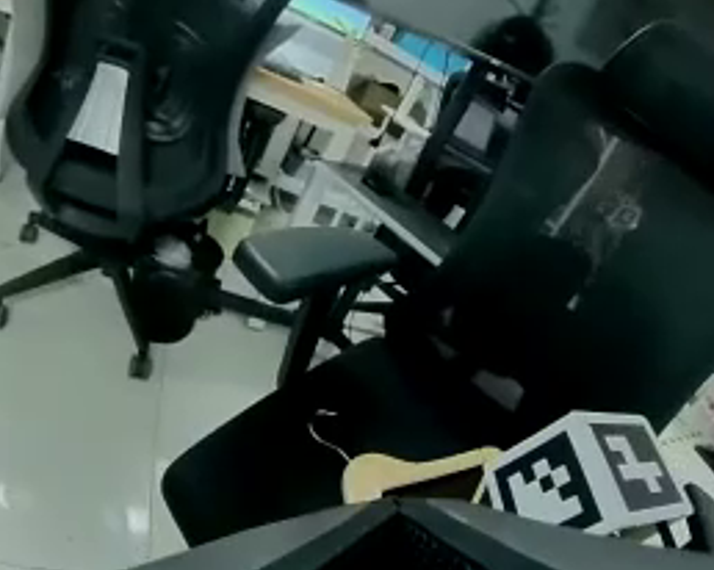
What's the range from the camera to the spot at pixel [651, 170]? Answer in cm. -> 50.8 centimeters.
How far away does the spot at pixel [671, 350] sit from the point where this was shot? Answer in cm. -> 50.4 centimeters.
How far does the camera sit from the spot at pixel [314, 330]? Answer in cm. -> 54.1 centimeters.
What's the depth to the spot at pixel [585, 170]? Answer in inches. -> 21.8 inches.
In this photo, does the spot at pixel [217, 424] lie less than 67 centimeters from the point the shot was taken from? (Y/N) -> N.
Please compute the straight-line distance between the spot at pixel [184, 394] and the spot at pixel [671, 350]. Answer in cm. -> 105.5 centimeters.
